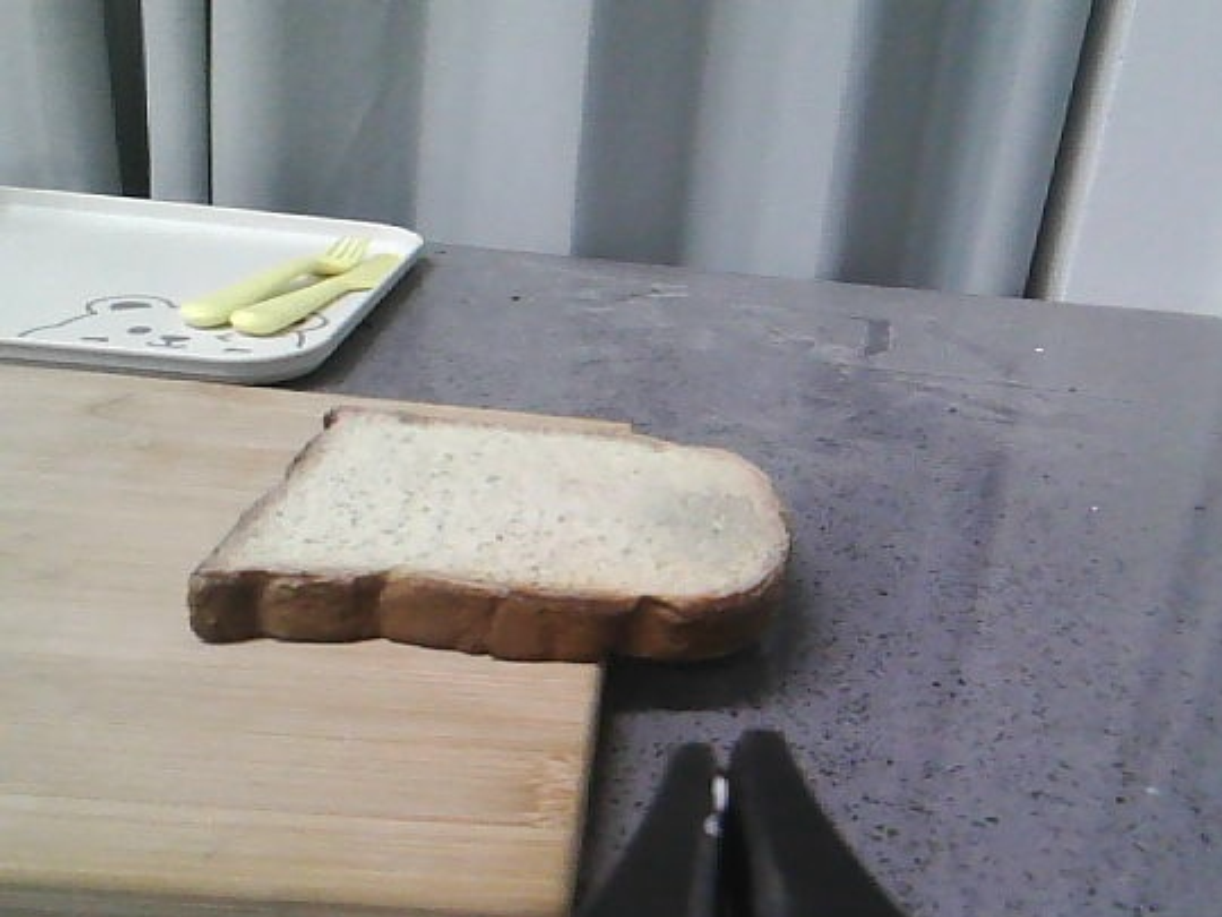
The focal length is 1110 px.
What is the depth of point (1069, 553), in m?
0.39
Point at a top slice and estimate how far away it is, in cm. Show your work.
Location: (480, 537)
Edges: (238, 522), (785, 555)
Size in pixels = sqrt((785 - 238)^2 + (555 - 522)^2) = 548 px
Physical size ≈ 13.6 cm
Distance = focal length * physical size / size in pixels = 1110 * 13.6 / 548 = 27.5 cm
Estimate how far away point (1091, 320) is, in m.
0.70
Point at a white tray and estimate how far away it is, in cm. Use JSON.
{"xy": [98, 270], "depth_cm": 55.8}
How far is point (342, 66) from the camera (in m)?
0.70
